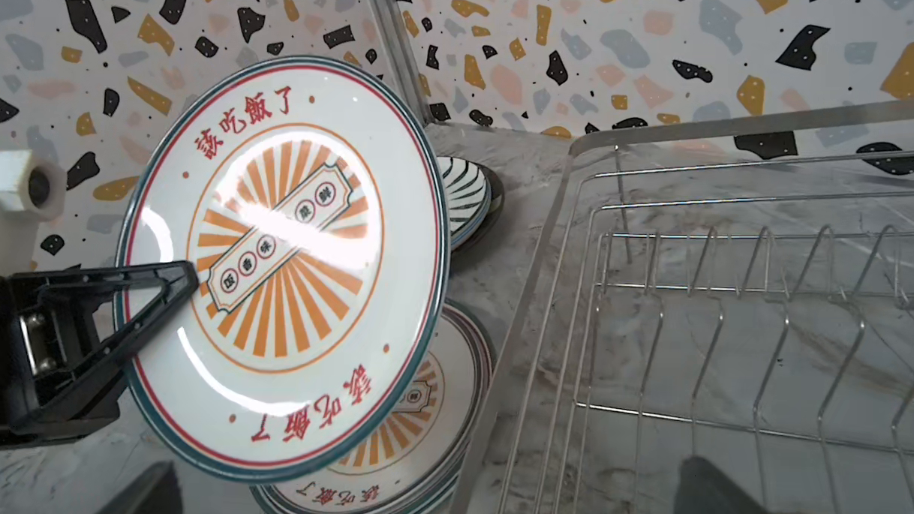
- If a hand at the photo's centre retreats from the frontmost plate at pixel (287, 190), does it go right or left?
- Right
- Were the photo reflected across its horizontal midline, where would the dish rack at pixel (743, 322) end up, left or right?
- Right
